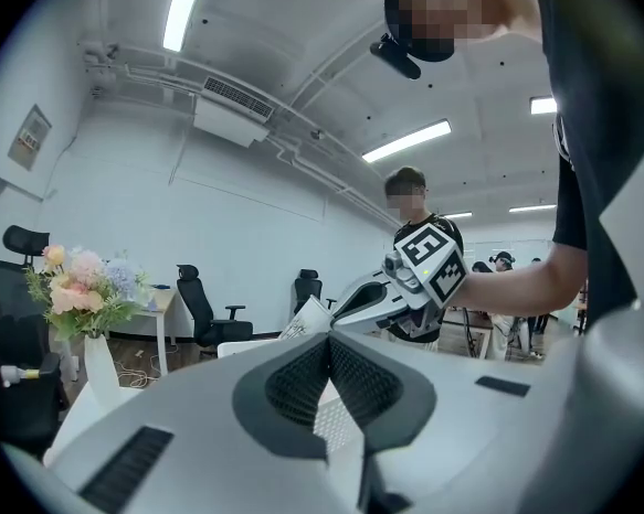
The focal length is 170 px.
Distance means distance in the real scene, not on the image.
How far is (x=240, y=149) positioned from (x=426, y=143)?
3.36 m

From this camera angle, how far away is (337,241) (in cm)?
357.7

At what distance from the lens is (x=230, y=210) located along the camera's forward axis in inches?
86.89

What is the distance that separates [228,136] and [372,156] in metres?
2.08

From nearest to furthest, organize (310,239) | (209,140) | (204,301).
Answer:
1. (204,301)
2. (209,140)
3. (310,239)

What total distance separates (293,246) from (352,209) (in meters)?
1.92

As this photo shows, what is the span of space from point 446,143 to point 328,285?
12.171ft

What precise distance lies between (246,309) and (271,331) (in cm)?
58.8

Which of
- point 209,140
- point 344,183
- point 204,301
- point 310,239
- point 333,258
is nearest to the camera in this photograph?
point 204,301

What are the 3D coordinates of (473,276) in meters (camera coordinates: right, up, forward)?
(0.232, -0.032, 0.202)

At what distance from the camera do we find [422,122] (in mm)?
2028

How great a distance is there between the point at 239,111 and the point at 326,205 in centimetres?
228.7

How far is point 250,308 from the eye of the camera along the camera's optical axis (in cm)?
241.5

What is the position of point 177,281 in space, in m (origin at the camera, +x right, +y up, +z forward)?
(-1.365, -0.245, 1.296)

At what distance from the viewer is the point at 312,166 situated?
7.748 ft

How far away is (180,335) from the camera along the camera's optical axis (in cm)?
172.0

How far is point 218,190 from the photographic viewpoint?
2.07m

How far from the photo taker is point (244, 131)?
1.78 metres

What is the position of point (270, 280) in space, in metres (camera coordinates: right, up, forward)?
(-0.837, -0.386, 2.624)

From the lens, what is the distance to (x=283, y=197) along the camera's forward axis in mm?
2754

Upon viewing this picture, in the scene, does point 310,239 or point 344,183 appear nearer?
point 344,183

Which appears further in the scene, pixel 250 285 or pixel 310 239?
pixel 310 239
